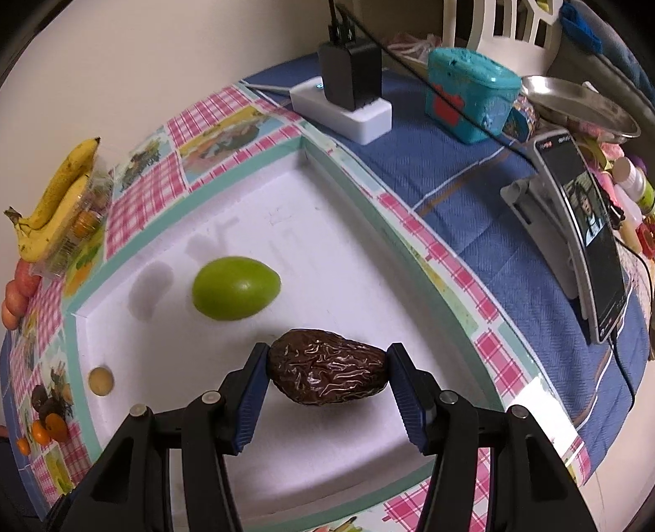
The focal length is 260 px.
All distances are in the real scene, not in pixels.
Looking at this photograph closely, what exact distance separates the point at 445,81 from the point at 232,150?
218 millimetres

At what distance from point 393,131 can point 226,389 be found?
24.8cm

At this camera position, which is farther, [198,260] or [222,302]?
[198,260]

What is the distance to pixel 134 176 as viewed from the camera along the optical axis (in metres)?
0.272

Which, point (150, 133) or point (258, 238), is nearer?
point (258, 238)

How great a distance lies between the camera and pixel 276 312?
15.6cm

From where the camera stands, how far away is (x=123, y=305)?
17.5 cm

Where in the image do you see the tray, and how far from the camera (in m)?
(328, 163), 0.171 m

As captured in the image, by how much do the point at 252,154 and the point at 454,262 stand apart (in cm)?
19.5

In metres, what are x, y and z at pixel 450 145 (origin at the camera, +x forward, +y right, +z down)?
(0.202, 0.116, -0.116)

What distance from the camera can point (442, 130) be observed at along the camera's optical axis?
0.701 feet

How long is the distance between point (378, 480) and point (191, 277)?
18.7 centimetres

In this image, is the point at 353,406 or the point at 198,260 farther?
the point at 198,260

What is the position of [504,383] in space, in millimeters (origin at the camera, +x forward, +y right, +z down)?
(119, 111, 71)

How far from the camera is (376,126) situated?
209 mm

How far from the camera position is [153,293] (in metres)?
0.175

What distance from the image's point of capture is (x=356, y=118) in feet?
0.653

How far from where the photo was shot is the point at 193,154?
0.815 ft
